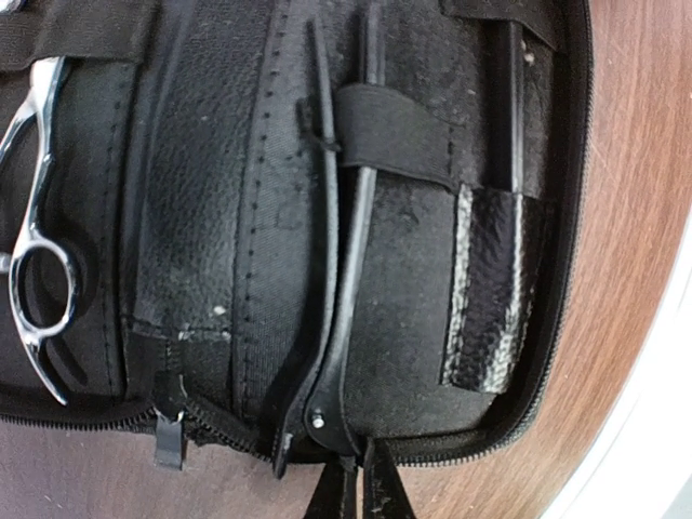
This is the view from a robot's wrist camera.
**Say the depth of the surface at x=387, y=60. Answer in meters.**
Depth: 0.078 meters.

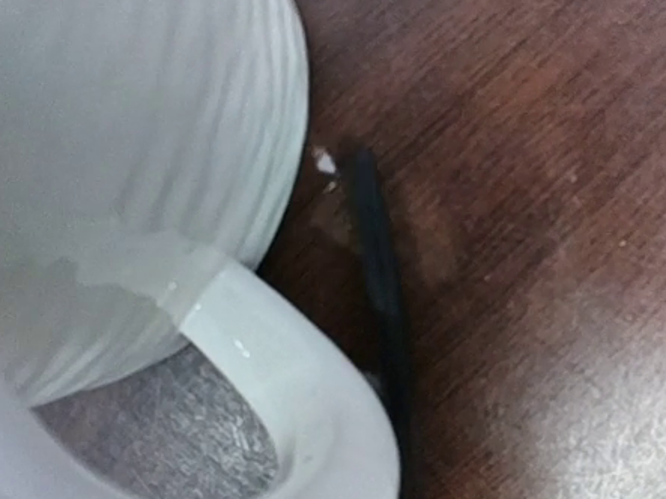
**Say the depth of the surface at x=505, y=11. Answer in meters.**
Depth: 0.083 meters.

